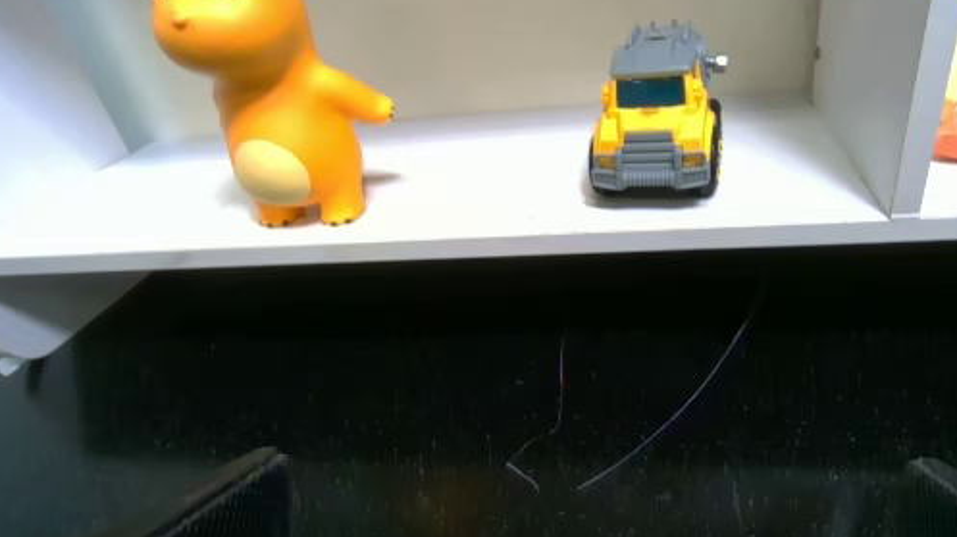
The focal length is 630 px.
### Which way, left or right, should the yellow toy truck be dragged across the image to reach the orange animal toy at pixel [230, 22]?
left

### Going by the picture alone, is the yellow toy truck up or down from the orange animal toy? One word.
down

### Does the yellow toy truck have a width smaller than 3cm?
no

